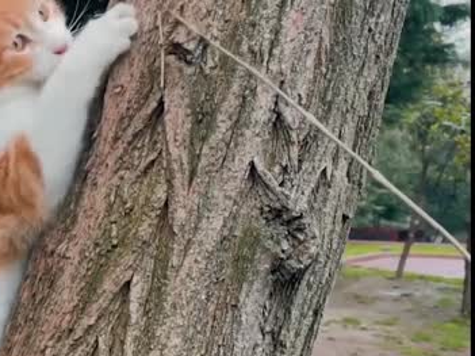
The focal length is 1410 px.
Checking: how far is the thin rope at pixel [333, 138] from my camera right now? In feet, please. About 5.4 feet
